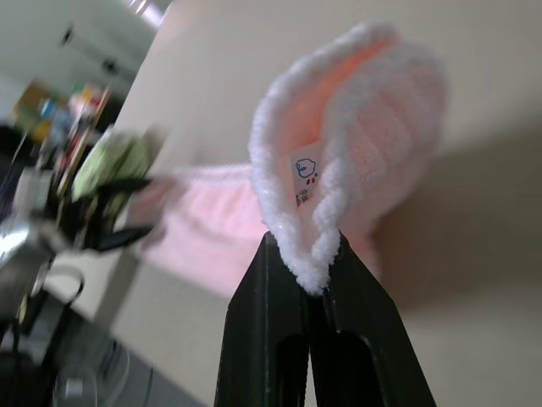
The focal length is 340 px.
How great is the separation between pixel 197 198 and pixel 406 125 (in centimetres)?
28.5

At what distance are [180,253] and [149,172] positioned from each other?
23.4cm

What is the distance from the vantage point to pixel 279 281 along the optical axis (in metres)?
0.06

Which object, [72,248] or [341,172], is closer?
[341,172]

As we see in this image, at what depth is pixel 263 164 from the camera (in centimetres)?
8.0

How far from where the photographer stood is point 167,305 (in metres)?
0.34

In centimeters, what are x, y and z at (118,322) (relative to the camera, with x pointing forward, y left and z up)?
(40.2, 17.8, -14.5)

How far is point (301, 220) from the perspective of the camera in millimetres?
74

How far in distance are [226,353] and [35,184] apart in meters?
0.39

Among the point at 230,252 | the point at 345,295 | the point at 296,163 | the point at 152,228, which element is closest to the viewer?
the point at 345,295

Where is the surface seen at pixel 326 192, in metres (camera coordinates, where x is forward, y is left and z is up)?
(0.077, -0.014, 0.002)

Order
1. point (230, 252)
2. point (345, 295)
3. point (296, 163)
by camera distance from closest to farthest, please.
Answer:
point (345, 295), point (296, 163), point (230, 252)

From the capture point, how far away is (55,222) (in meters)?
0.36

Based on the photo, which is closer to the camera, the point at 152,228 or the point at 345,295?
the point at 345,295

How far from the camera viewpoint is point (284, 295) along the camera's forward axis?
62 millimetres

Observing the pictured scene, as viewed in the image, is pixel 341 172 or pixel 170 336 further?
pixel 170 336

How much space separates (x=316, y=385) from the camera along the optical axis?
2.62 inches

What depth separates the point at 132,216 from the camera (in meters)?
0.43

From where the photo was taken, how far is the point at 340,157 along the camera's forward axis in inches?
3.27

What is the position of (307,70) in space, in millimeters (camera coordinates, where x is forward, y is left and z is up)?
(90, -11, 35)

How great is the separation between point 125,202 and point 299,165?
1.513ft

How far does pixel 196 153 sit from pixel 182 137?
0.08 meters
